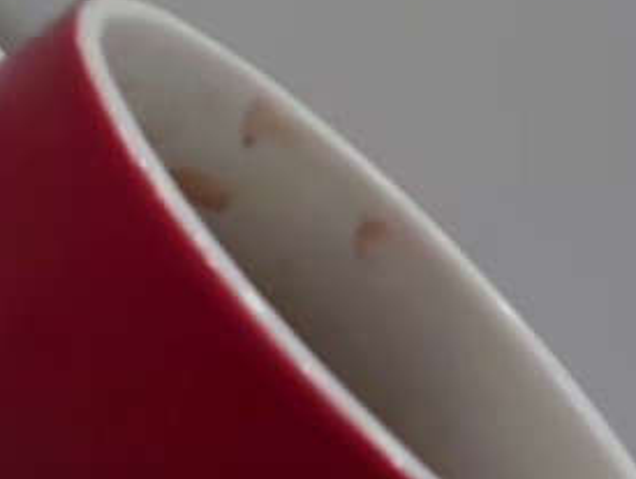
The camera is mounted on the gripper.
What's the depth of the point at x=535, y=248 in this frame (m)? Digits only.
0.397

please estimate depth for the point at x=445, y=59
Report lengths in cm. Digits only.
40.3

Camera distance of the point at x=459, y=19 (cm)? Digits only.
39.9

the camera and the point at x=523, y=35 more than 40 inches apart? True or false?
False.

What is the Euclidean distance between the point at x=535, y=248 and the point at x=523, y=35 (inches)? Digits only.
2.4

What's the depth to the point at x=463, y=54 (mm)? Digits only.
400

